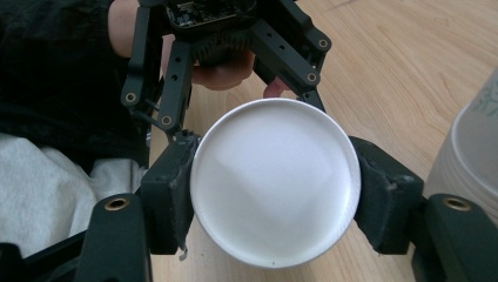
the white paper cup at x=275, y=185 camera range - 79 millimeters
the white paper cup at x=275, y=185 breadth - 52 millimeters
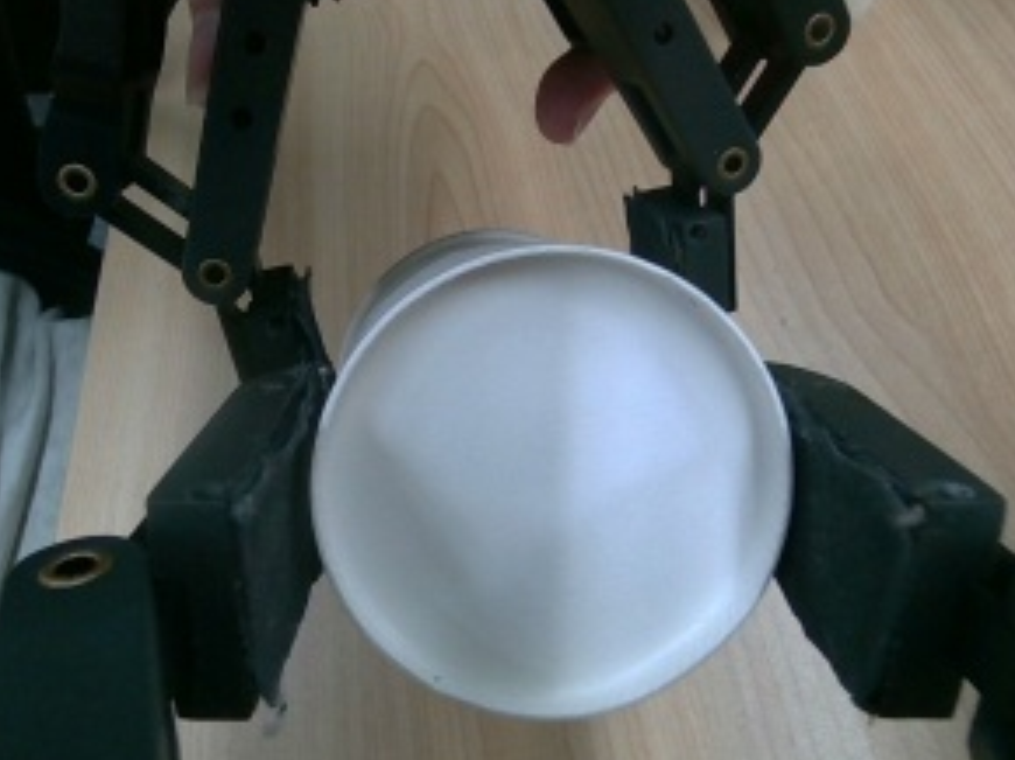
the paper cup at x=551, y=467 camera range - 83 millimeters
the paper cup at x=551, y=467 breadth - 52 millimeters
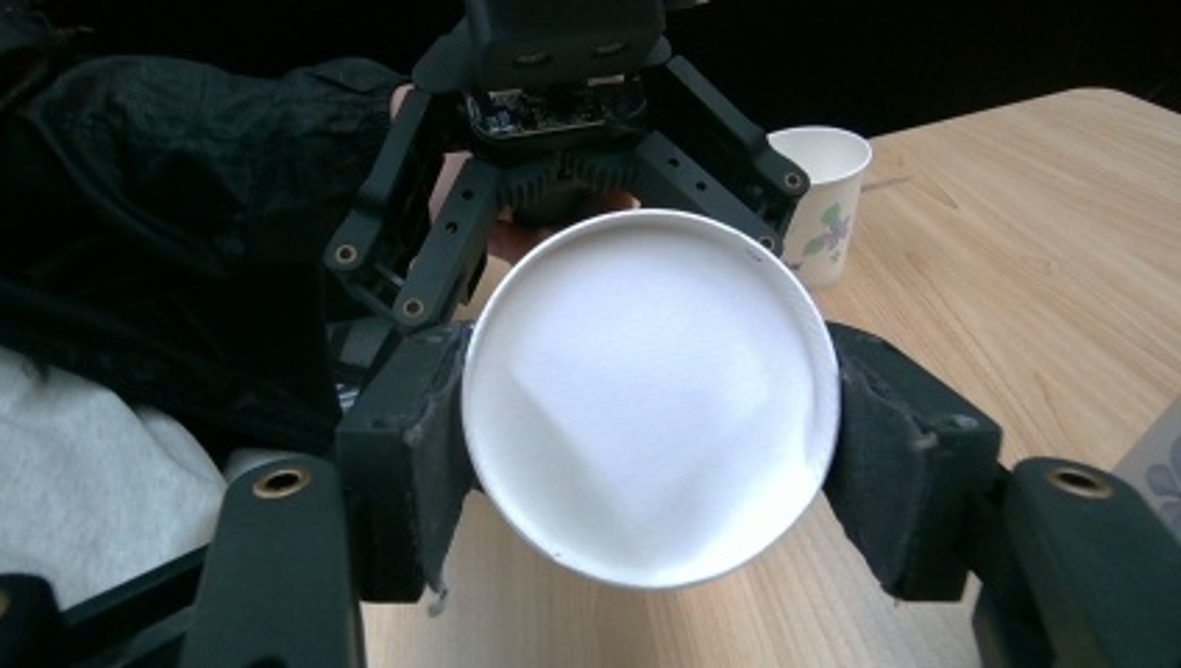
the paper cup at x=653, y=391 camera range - 85 millimeters
